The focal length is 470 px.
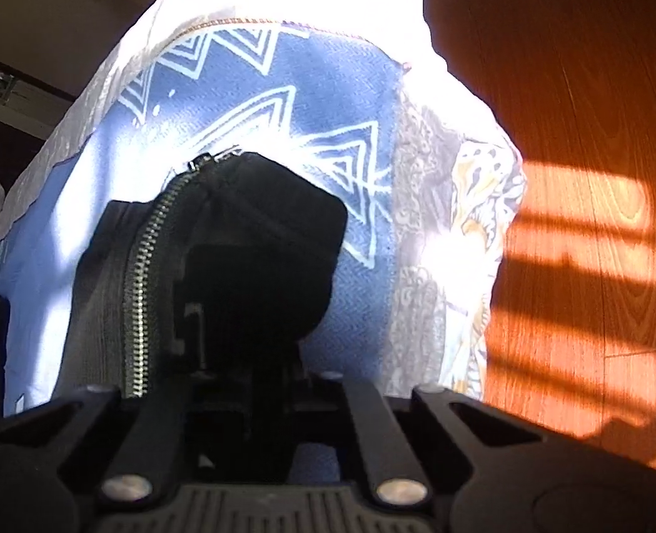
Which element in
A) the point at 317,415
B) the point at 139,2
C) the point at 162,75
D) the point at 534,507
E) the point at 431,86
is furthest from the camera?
the point at 139,2

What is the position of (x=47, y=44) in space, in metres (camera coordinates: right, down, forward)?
(-1.030, -0.836, 1.379)

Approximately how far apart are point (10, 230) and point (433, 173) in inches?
23.86

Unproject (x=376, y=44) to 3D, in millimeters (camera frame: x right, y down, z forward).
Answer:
(29, -119, 233)

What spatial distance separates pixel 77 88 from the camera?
1669 mm

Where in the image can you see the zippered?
(141, 281)

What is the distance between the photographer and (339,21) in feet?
0.755

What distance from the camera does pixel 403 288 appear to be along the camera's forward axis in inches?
8.63

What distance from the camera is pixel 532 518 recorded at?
0.051 m

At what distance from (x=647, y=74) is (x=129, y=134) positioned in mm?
663

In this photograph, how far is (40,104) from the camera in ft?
7.549

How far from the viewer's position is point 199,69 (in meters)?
0.214

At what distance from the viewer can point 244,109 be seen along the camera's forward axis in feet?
0.661

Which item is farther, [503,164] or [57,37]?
[57,37]

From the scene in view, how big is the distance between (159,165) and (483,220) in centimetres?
21.6

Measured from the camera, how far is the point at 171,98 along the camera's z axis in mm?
218

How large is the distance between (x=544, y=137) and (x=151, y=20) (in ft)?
1.775

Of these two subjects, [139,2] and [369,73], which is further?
[139,2]
